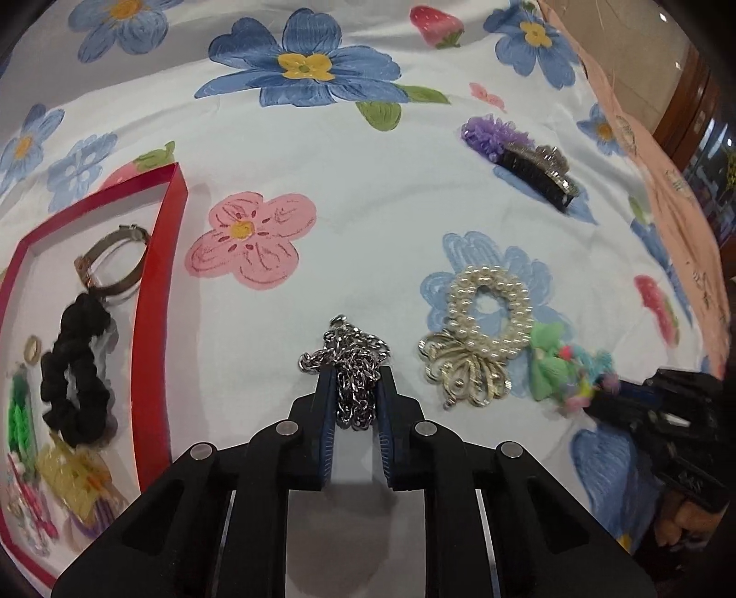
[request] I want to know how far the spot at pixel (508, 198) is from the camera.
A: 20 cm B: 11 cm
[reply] A
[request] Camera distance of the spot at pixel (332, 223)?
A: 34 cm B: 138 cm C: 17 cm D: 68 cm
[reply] C
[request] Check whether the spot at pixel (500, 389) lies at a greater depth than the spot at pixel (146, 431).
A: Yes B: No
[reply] A
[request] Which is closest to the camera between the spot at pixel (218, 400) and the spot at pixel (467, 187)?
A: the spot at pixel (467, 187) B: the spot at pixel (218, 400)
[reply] B
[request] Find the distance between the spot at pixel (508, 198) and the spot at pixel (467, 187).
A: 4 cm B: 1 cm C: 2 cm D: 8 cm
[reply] A
